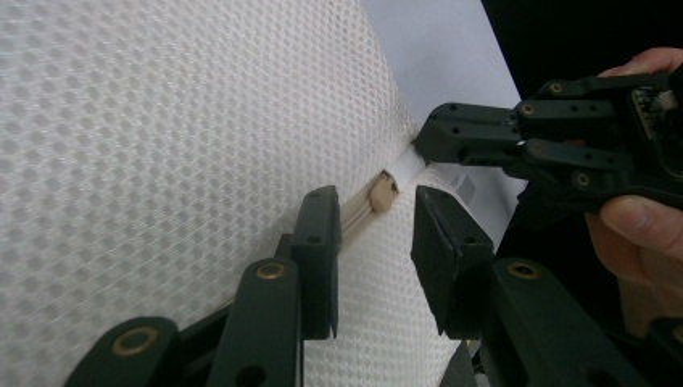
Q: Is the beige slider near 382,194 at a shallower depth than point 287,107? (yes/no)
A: No.
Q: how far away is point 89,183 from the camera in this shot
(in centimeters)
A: 7.9
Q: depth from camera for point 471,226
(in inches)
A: 3.1
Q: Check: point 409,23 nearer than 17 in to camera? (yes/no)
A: Yes.
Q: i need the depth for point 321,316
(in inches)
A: 2.9
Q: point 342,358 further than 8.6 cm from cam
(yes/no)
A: Yes.
